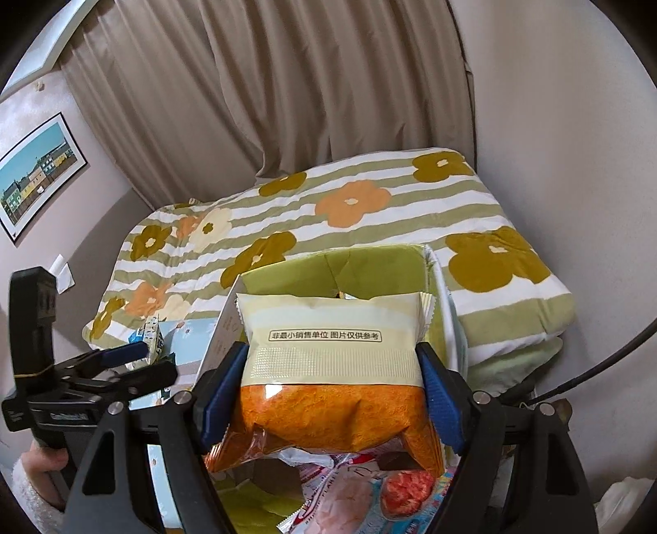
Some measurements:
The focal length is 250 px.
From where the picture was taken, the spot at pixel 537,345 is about 40.4 centimetres away.
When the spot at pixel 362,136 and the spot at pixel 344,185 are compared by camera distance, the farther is the spot at pixel 362,136.
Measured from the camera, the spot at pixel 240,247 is 99.7 centimetres away.
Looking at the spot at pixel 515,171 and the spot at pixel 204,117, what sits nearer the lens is the spot at pixel 515,171.
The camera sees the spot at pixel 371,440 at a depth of 8.3 centimetres.
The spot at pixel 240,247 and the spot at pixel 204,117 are 88.4 centimetres apart.
